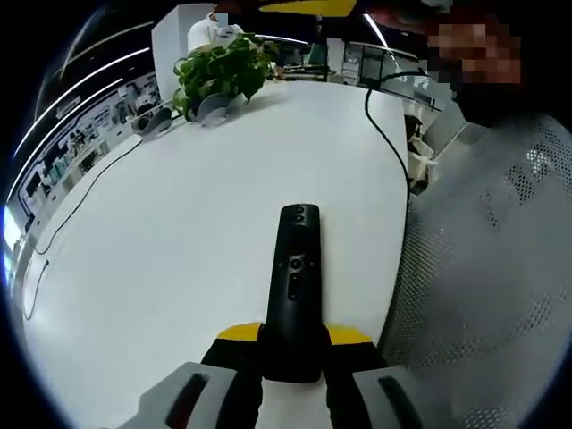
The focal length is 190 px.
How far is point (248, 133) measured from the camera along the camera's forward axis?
347 millimetres

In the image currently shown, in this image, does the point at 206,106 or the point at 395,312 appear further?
the point at 206,106

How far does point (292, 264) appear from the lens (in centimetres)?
12.4

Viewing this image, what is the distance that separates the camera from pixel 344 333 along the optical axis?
8.8 cm

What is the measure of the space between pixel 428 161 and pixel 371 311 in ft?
2.644

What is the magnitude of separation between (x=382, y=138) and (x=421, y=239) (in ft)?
0.926

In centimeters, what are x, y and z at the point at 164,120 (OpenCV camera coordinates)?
(-42.2, -35.4, 42.3)

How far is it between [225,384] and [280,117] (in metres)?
0.497

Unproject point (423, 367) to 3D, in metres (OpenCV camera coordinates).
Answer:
(0.086, 0.093, 0.078)

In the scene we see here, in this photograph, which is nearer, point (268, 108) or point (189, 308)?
point (189, 308)

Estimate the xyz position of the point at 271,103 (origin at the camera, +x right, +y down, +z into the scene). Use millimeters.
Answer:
(-84, -438, 545)

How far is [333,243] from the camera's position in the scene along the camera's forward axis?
170 mm

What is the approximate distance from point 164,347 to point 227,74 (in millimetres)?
619

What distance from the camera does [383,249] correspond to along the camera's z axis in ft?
0.536

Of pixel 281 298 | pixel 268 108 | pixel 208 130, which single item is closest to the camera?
pixel 281 298

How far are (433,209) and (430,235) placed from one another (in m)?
0.033

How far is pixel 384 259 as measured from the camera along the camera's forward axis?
0.514 feet

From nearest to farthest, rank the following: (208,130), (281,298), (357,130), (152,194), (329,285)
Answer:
(281,298)
(329,285)
(152,194)
(357,130)
(208,130)

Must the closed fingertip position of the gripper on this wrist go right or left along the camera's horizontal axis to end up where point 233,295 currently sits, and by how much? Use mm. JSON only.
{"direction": "left", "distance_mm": 47}

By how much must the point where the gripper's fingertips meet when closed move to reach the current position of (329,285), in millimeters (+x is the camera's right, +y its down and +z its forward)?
(30, -6, 20)

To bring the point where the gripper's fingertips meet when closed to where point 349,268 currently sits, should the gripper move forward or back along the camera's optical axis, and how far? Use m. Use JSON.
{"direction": "forward", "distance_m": 0.029}

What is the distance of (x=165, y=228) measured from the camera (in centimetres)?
18.5

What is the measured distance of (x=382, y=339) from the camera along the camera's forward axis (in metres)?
0.115

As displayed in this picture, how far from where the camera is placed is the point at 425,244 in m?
0.145

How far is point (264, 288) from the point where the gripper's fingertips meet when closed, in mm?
29

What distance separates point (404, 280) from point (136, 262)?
278mm

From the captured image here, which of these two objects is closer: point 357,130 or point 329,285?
point 329,285
